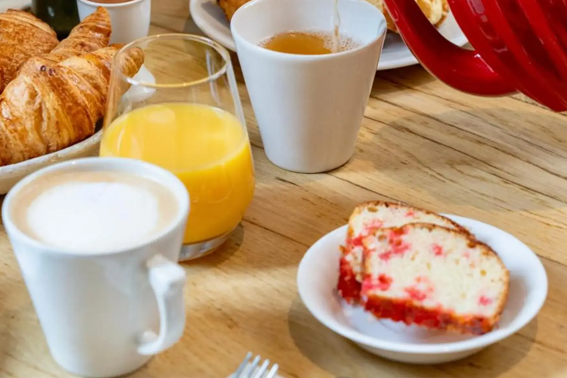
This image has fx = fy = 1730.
What's the z-distance of the glass of orange juice from the camera? Answer in a sentence.
Answer: The depth is 98.9 cm.
How far is it from the glass of orange juice at 185,129 over to the slice of pink cake at 432,279? Tell me briefly.
Answer: About 16.7 cm.
Does the glass of orange juice measure wider than 10 cm across?
Answer: no
The length of the glass of orange juice is what? Tell me briefly.
Answer: About 12.2 cm, I think.
how far away is the slice of pink cake at 432,279 from the camera in this shot
Tell me briefly.
Answer: Around 94.1 cm.
